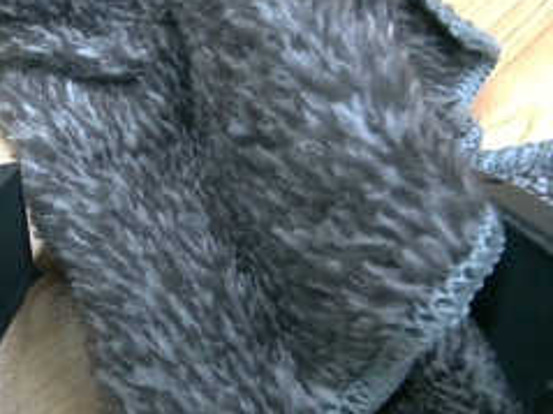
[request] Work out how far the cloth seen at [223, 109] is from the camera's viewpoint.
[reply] 7.3 cm
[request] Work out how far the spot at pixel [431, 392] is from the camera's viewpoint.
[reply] 6.9 cm
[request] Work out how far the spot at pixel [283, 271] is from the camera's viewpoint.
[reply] 7.2 cm
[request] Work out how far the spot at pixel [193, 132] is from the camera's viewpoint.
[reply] 8.4 cm
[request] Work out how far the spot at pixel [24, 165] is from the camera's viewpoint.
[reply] 8.2 cm
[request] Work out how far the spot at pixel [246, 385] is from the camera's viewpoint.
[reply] 7.4 cm
